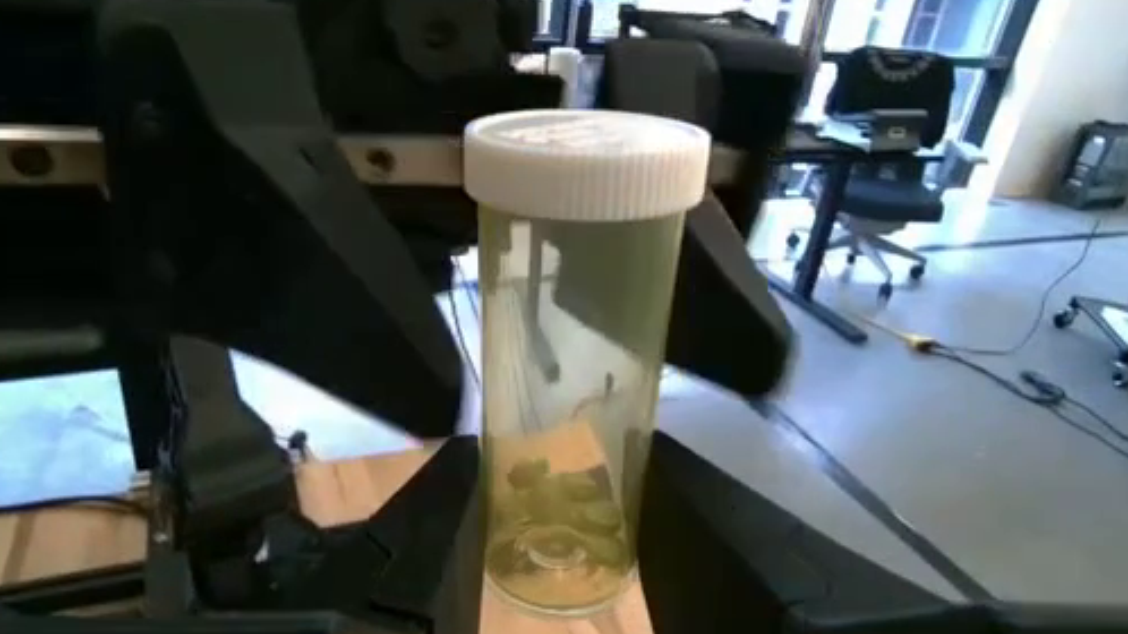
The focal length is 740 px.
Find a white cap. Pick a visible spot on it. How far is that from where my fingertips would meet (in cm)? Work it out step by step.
Where the fingertips would meet: pixel (563, 463), depth ≈ 10.9 cm
White cap: pixel (571, 166), depth ≈ 7.8 cm
Forward = object depth - fingertip depth = 7.8 - 10.9 = -3.1 cm
Right of the fingertips ≈ -0.2 cm
Down from the fingertips ≈ -3.7 cm
Straight-line distance = √(forward² + right² + down²) = √((-3.1)² + (-0.2)² + (-3.7)²) = 4.8 cm
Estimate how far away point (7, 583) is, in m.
0.57
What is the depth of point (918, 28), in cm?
451.3
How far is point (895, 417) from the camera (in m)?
2.55
